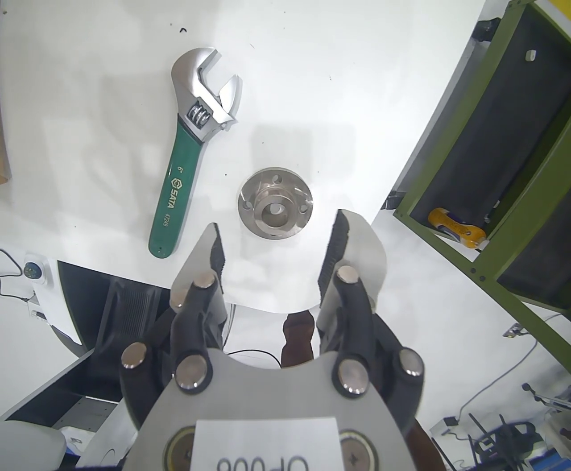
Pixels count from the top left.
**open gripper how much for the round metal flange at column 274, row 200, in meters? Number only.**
0.053

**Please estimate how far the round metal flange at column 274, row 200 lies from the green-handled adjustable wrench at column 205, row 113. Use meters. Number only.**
0.069

